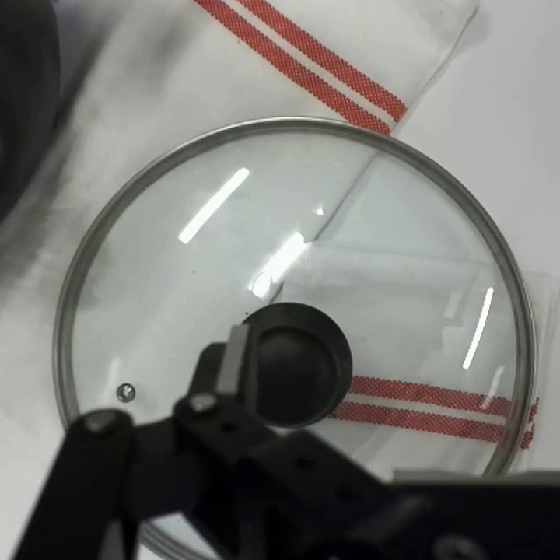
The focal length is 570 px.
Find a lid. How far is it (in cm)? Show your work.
Pixel: (293, 228)
Opposite edges: (78, 250), (533, 329)
Span in the image = sqrt((533 - 78)**2 + (329 - 250)**2) = 462 px
Real span ~ 24.4 cm
Depth = focal length * real span / span in the image = 570 * 24.4 / 462 = 30.1 cm
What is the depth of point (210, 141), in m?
0.302
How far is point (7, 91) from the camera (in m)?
0.230
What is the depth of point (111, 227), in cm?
30.6
